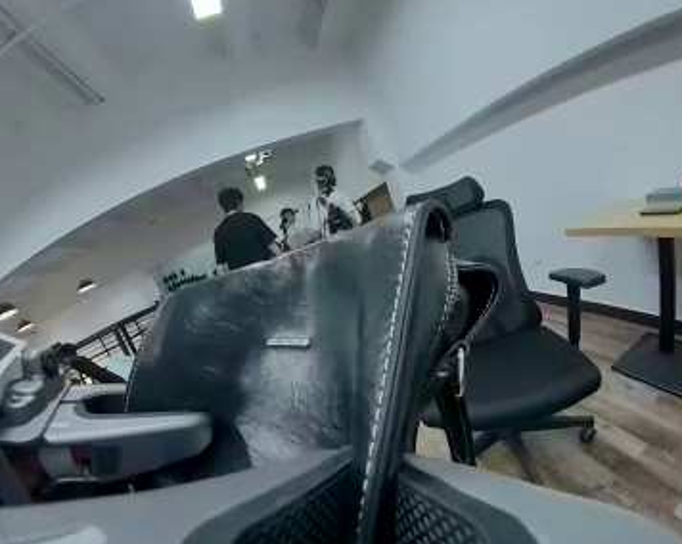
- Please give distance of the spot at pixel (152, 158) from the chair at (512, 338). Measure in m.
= 3.23
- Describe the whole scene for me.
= A black leather bag with light stitching fills the middle of the view, with grey gripper parts along the bottom and left. An office chair and a wooden-topped desk stand on the right over a wood-look floor. A few people are in the background of a white-walled room with ceiling lights.
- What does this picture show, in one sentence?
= A wrist or gripper camera view of a leather bag up close in an office-like room, with a chair, a desk and some people behind it.
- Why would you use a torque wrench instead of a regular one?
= It lets you tighten a fastener to a set torque so it isn't too loose or too tight.
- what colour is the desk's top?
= Light wood brown
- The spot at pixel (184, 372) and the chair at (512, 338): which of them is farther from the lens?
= chair at (512, 338)
